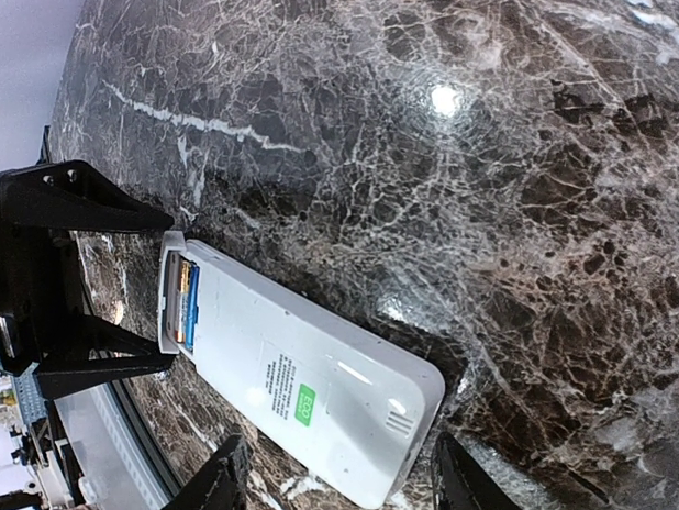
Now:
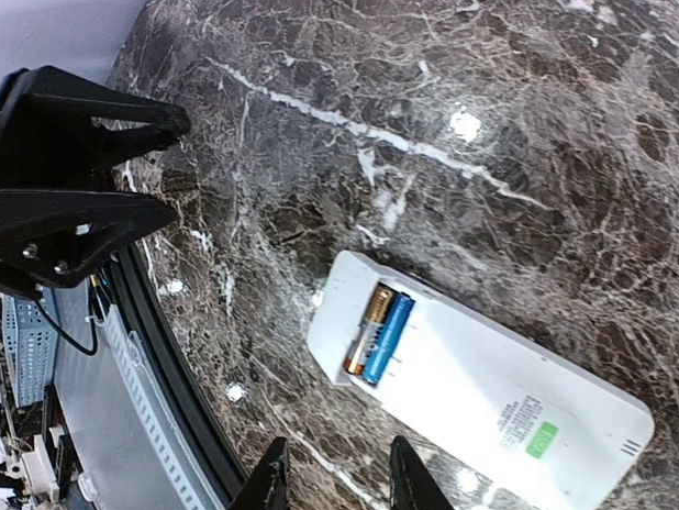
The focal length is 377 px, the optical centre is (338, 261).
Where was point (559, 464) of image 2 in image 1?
[328, 434]
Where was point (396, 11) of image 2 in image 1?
[202, 3]
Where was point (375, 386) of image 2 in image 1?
[192, 352]
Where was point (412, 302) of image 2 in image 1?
[198, 269]
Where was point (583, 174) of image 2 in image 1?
[331, 104]
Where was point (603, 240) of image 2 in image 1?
[356, 170]
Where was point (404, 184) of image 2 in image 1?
[203, 160]
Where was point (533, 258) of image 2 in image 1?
[294, 207]
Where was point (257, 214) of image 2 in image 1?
hidden
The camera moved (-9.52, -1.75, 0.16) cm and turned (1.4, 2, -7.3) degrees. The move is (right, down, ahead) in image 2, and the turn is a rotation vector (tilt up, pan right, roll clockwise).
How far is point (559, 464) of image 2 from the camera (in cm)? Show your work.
In image 1: (328, 434)
Lens distortion: too large to triangulate
Estimated depth ≈ 10.8 cm
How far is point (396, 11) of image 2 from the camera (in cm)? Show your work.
In image 1: (202, 3)
Lens distortion: too large to triangulate
Estimated depth ≈ 17.0 cm
